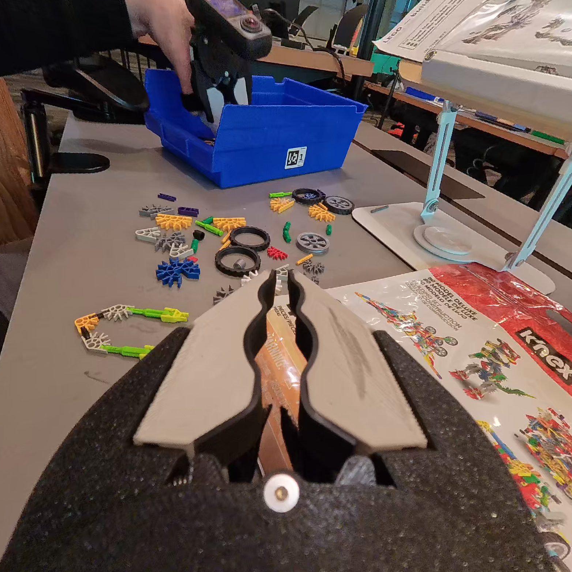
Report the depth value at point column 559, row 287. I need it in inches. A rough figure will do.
14 in.
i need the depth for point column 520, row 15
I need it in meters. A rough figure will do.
It's about 0.30 m away.
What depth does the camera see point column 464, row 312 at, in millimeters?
280 mm from the camera.
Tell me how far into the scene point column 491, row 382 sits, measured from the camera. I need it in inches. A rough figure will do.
About 9 in.
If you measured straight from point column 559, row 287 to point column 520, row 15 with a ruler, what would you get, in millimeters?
284 mm or so.
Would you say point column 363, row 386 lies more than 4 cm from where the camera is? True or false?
True.
